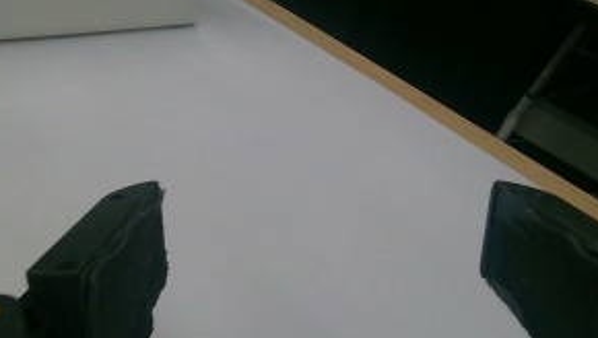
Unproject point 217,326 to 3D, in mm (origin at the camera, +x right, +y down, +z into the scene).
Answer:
(-36, 70, 197)

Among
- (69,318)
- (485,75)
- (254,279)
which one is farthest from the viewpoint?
(485,75)

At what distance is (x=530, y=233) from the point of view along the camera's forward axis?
0.083 meters

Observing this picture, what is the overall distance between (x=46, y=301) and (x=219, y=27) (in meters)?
0.431

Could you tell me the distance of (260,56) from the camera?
1.424ft

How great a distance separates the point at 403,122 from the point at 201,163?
0.213 meters

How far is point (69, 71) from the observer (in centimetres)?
31.6

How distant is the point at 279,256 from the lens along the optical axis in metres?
0.242

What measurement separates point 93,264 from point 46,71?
295 millimetres

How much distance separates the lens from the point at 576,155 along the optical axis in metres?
1.607

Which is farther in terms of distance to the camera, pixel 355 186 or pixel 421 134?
pixel 421 134

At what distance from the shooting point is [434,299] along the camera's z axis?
0.254m

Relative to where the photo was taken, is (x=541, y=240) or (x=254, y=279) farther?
(x=254, y=279)

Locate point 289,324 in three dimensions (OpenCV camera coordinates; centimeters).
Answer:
(-0.5, 7.4, 21.1)

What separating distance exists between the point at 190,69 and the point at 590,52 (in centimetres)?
158.1

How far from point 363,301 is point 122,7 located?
30.2cm

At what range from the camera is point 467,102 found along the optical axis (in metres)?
2.053

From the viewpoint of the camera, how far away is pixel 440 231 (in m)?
0.306

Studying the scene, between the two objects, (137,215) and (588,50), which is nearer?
(137,215)

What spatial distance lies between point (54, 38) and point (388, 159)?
27.9cm

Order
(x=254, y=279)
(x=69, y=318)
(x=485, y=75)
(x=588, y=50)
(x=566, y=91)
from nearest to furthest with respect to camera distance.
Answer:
1. (x=69, y=318)
2. (x=254, y=279)
3. (x=588, y=50)
4. (x=566, y=91)
5. (x=485, y=75)

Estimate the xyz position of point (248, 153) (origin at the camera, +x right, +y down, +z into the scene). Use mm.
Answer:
(-35, -10, 307)

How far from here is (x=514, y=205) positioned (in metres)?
0.088
